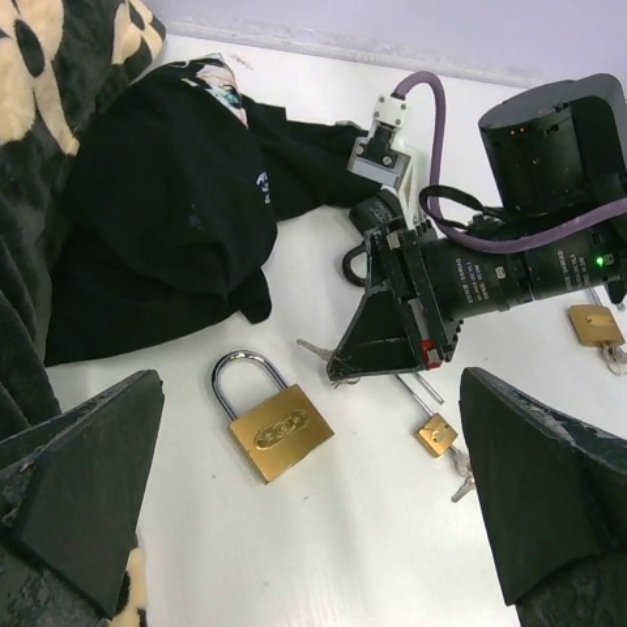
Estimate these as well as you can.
Can u tell how long the padlock near <276, 434> is
Answer in inches.
4.0 in.

Determine the physical width of the padlock near <276, 434>. Answer in inches.
2.3 in.

How far is the thin key near <459, 495> from me, looking through this camera (inches)?
16.1 in.

